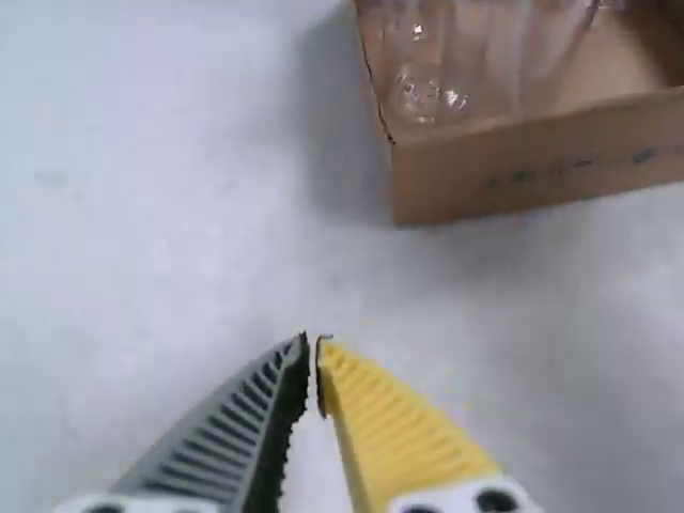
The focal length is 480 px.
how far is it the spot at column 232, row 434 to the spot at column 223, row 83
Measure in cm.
I'd say 23.8 cm.
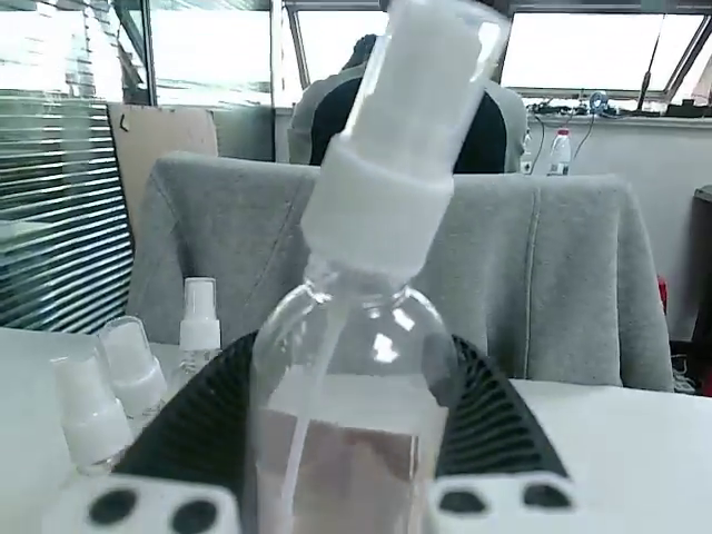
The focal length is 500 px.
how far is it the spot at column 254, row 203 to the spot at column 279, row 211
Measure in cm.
I'd say 2.8 cm.
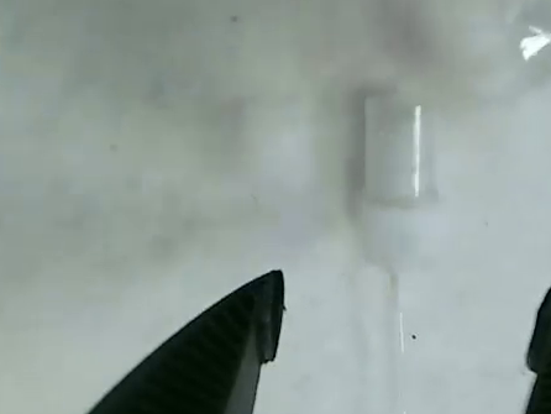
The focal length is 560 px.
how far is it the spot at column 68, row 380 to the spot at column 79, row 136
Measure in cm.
I'd say 7.1 cm.
